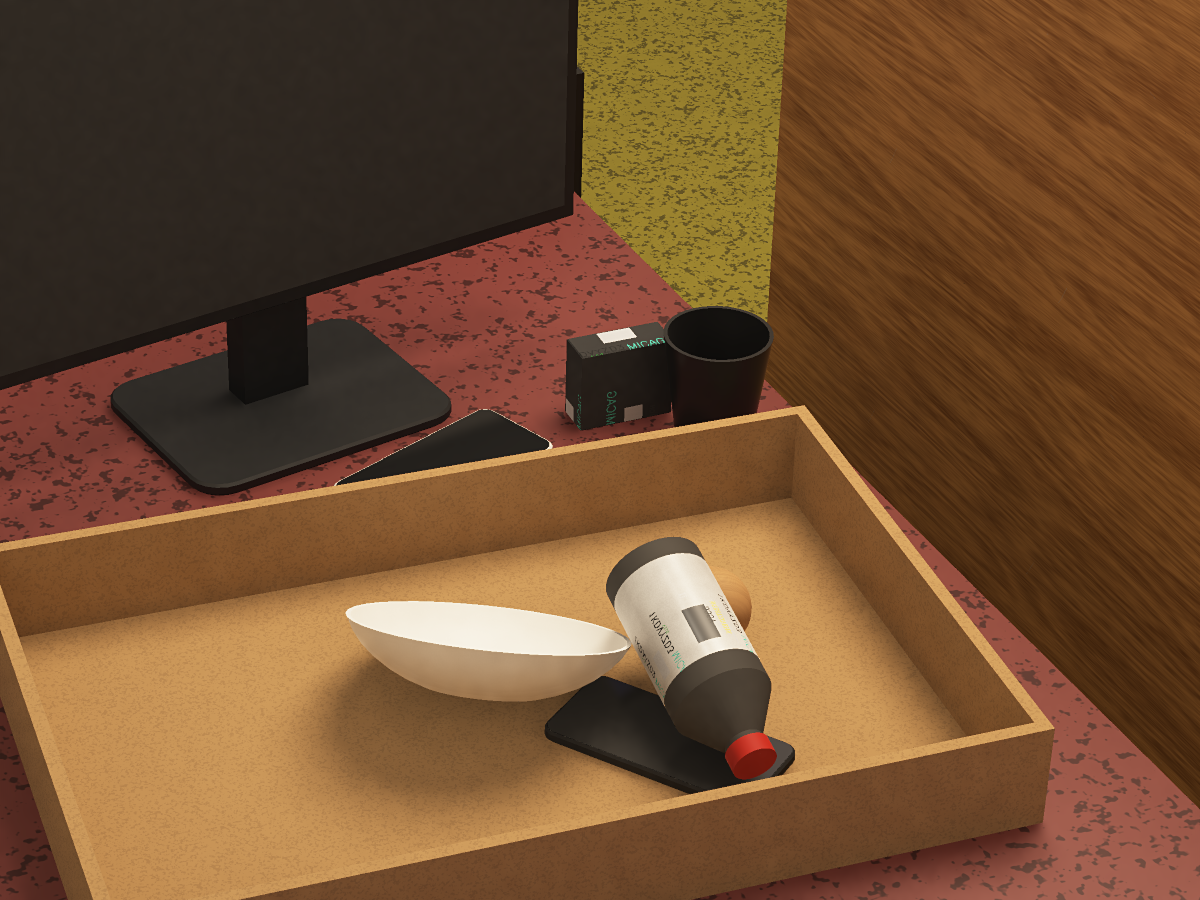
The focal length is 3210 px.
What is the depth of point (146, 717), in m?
2.097
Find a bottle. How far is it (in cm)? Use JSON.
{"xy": [695, 651], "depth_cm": 203.9}
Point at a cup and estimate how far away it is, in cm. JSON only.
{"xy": [716, 363], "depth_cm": 232.9}
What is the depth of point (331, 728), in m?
2.092
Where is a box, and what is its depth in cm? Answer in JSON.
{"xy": [617, 376], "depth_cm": 239.9}
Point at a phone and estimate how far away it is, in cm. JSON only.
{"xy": [646, 738], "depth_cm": 207.9}
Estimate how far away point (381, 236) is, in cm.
240.0
